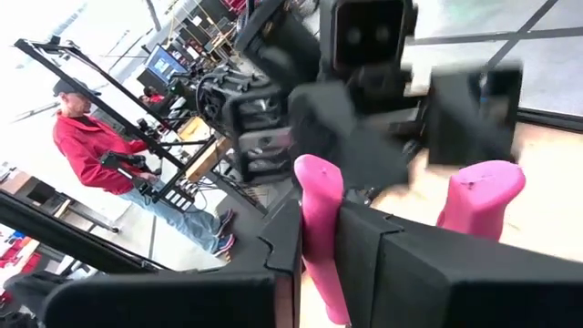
Which one is more distant from the lens: the spot at pixel <261, 122> or the spot at pixel <167, 165>?
The spot at pixel <167, 165> lies farther out.
Identify whichever of the spot at pixel <434, 36> and the spot at pixel <162, 29> lies farther from the camera.
Probably the spot at pixel <162, 29>.
In the actual world, the spot at pixel <167, 165> is how far from the spot at pixel <162, 29>?
~9 ft
For this image, is the camera closer to the spot at pixel <51, 43> or not, when compared with the spot at pixel <552, 83>?
no
what is distance of the spot at pixel <491, 18> to the camera
Somewhere near 8 ft.
